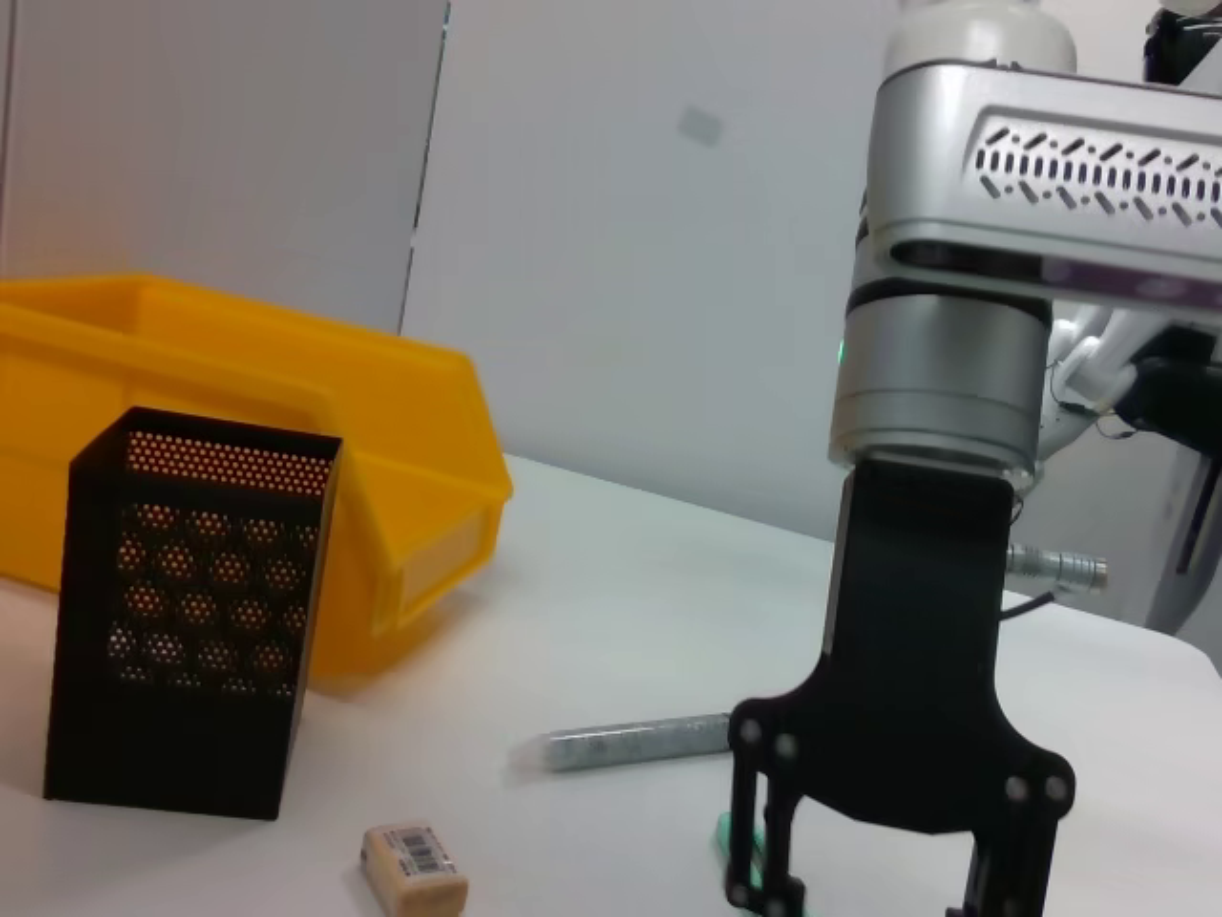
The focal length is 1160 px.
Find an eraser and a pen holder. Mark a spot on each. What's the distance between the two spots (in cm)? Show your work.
Eraser: at (413, 877), depth ≈ 34.0 cm
Pen holder: at (197, 514), depth ≈ 34.2 cm
Offset in the image plane ≈ 12.3 cm
Depth offset = 34.2 − 34.0 = 0.2 cm
Distance = √(offset in the image plane² + depth offset²) = √(12.3² + 0.2²) = 12.3 cm
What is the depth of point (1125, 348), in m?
1.79
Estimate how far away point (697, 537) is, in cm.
77.1
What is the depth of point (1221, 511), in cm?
186.8
